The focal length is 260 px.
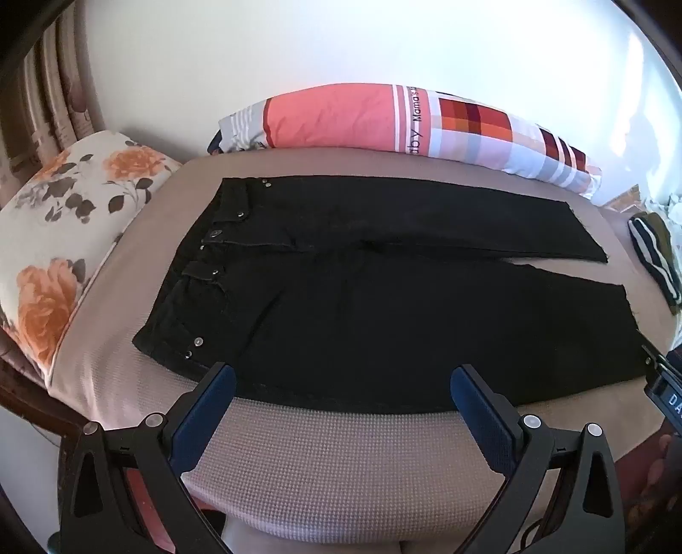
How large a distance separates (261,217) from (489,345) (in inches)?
13.22

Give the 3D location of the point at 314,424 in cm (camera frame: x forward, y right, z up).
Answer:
(20.9, -2.4, -12.0)

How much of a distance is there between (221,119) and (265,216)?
0.44 metres

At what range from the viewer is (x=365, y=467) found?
184mm

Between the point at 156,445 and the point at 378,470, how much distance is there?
0.623ft

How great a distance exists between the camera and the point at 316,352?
247 mm

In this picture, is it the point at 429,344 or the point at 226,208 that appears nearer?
the point at 429,344

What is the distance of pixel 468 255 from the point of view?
322 millimetres

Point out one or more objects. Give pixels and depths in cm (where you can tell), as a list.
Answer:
- floral pillow [64, 239]
- beige bed cover [341, 469]: 18.3 cm

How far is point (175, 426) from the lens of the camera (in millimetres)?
61

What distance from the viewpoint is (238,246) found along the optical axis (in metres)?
0.32

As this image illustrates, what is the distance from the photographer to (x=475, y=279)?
29.9 centimetres

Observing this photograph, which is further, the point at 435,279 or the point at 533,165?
the point at 533,165

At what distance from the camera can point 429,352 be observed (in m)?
0.25

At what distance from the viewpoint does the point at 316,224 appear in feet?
1.10

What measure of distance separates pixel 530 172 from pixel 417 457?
2.144ft

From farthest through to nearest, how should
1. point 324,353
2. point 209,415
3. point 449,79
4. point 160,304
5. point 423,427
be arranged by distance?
point 449,79, point 160,304, point 324,353, point 423,427, point 209,415

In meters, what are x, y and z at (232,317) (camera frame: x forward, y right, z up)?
(0.265, -0.117, -0.031)
